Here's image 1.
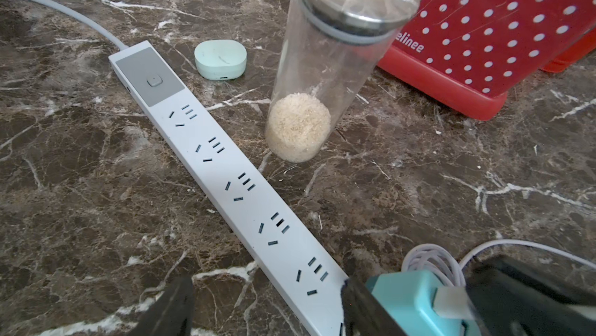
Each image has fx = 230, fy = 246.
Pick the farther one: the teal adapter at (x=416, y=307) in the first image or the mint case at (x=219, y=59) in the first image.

The mint case.

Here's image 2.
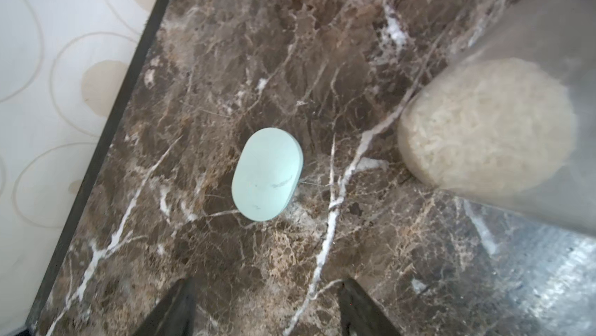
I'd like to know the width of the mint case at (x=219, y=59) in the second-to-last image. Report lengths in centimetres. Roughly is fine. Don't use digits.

Six centimetres.

